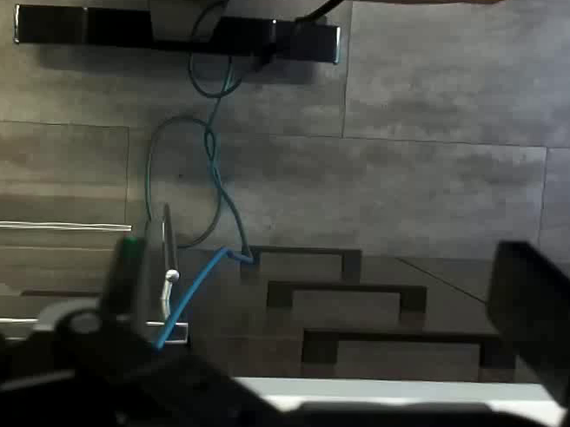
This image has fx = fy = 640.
Query: the depth at the spot at pixel (80,10) in meters? Answer in JSON.
Result: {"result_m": 1.23}
Query: Which of the spot at pixel (95,229) and the spot at pixel (328,424) is the camera farther from? Answer in JSON.
Result: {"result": "spot at pixel (95,229)"}
Query: the spot at pixel (178,178) or the spot at pixel (400,417) nearer to camera
Answer in JSON.
Result: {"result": "spot at pixel (400,417)"}
Query: Checking: how far is the spot at pixel (377,122) from my camera right now in meters? Answer in JSON.
Result: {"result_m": 1.48}
